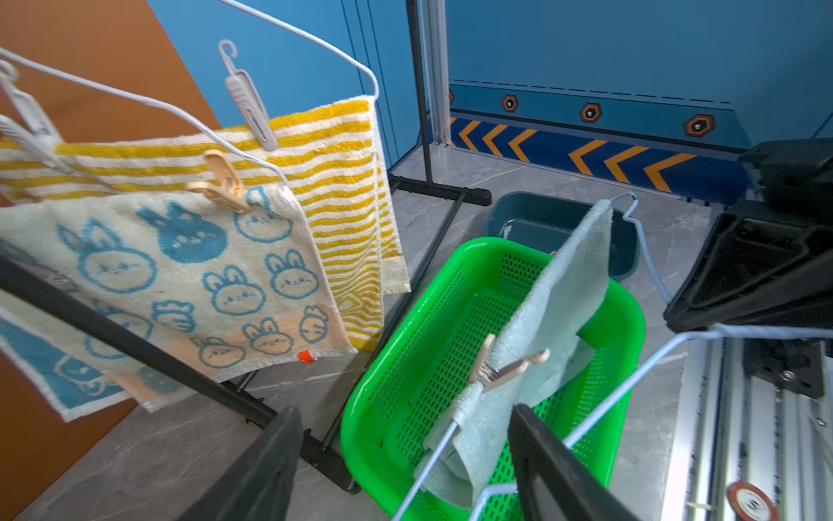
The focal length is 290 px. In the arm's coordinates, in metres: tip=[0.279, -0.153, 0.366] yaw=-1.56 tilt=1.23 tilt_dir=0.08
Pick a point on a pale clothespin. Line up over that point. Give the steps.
Pale clothespin: pixel (493, 377)
Where the gripper would land: (460, 515)
Offset right in the picture ≈ 0.046 m
Offset up in the picture ≈ 0.072 m
Picture right, in the arm's axes = (cos(yaw), sin(yaw)) = (cos(-1.56), sin(-1.56)) = (0.011, -1.000)
Picture up, in the arm's axes = (-sin(yaw), cos(yaw)) = (1.000, 0.011)
Move = offset right * picture right + offset up * picture up = 0.046 * (0.011, -1.000) + 0.072 * (1.000, 0.011) = (0.073, -0.045) m
Goal = tip + move = (0.279, -0.153) + (0.073, -0.045) = (0.352, -0.198) m
Length of the move = sqrt(0.073^2 + (-0.045)^2) = 0.086 m
Lined up already (within 0.02 m)? 0.086 >= 0.02, so no
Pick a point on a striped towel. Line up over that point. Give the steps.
Striped towel: pixel (328, 156)
Where the gripper would land: (460, 515)
Offset right in the picture ≈ -0.085 m
Offset up in the picture ≈ 0.232 m
Picture right, in the arm's axes = (cos(yaw), sin(yaw)) = (cos(-1.56), sin(-1.56)) = (0.011, -1.000)
Picture up, in the arm's axes = (-sin(yaw), cos(yaw)) = (1.000, 0.011)
Move = offset right * picture right + offset up * picture up = -0.085 * (0.011, -1.000) + 0.232 * (1.000, 0.011) = (0.231, 0.088) m
Goal = tip + move = (0.279, -0.153) + (0.231, 0.088) = (0.510, -0.065) m
Length of the move = sqrt(0.231^2 + 0.088^2) = 0.247 m
Lined up already (within 0.02 m)? 0.247 >= 0.02, so no
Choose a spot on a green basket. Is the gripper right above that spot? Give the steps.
Green basket: pixel (418, 377)
Where the gripper would land: (460, 515)
Offset right in the picture ≈ -0.045 m
Offset up in the picture ≈ 0.152 m
Picture right, in the arm's axes = (cos(yaw), sin(yaw)) = (cos(-1.56), sin(-1.56)) = (0.011, -1.000)
Picture up, in the arm's axes = (-sin(yaw), cos(yaw)) = (1.000, 0.011)
Move = offset right * picture right + offset up * picture up = -0.045 * (0.011, -1.000) + 0.152 * (1.000, 0.011) = (0.152, 0.047) m
Goal = tip + move = (0.279, -0.153) + (0.152, 0.047) = (0.431, -0.106) m
Length of the move = sqrt(0.152^2 + 0.047^2) = 0.159 m
Lined up (within 0.02 m)? 0.159 >= 0.02, so no
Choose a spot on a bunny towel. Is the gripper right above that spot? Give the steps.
Bunny towel: pixel (206, 277)
Where the gripper would land: (460, 515)
Offset right in the picture ≈ -0.206 m
Offset up in the picture ≈ 0.146 m
Picture right, in the arm's axes = (cos(yaw), sin(yaw)) = (cos(-1.56), sin(-1.56)) = (0.011, -1.000)
Picture up, in the arm's axes = (-sin(yaw), cos(yaw)) = (1.000, 0.011)
Move = offset right * picture right + offset up * picture up = -0.206 * (0.011, -1.000) + 0.146 * (1.000, 0.011) = (0.144, 0.208) m
Goal = tip + move = (0.279, -0.153) + (0.144, 0.208) = (0.423, 0.055) m
Length of the move = sqrt(0.144^2 + 0.208^2) = 0.253 m
Lined up (within 0.02 m)? 0.253 >= 0.02, so no
